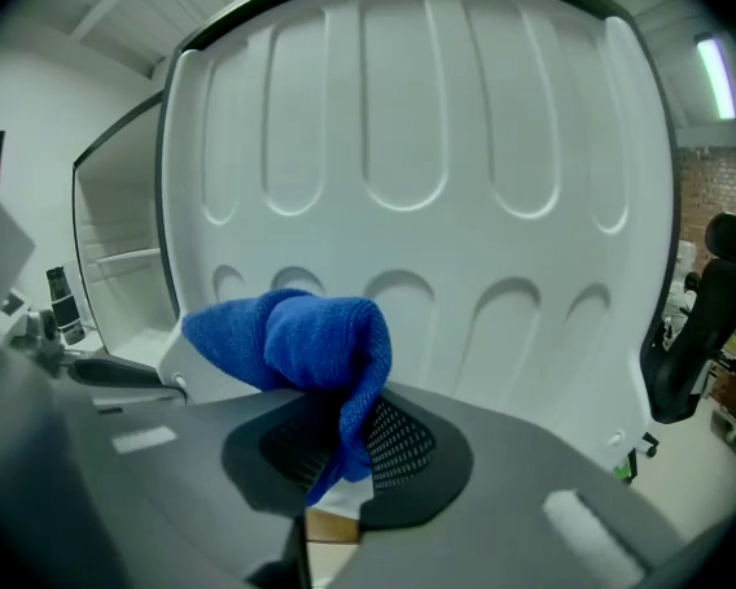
Prompt: Need depth of the spot at 486,166 from the camera. Give it in metres. Roughly is fine.
Response: Approximately 0.07 meters.

Prompt: I wonder if the spot at 433,423 is further away from the camera than the spot at 487,270.
Response: No.

Prompt: Of the spot at 239,248 and the spot at 491,136, which has the smaller depth?
Response: The spot at 491,136.

Prompt: Say the depth of the spot at 270,147. Give it in metres. Roughly is fine.
Response: Approximately 0.09 meters.

Prompt: How far apart are the spot at 487,270 and the spot at 239,248 in real space, point to point, in metres? Roughly is fine.
Response: Approximately 0.15 meters.

Prompt: Camera distance of the spot at 458,300, in metres? Roughly is fine.
Response: Approximately 0.10 meters.

Prompt: What's the 3D distance the spot at 433,423 to the spot at 458,300, in metres? Roughly is fine.
Response: Approximately 0.06 meters.

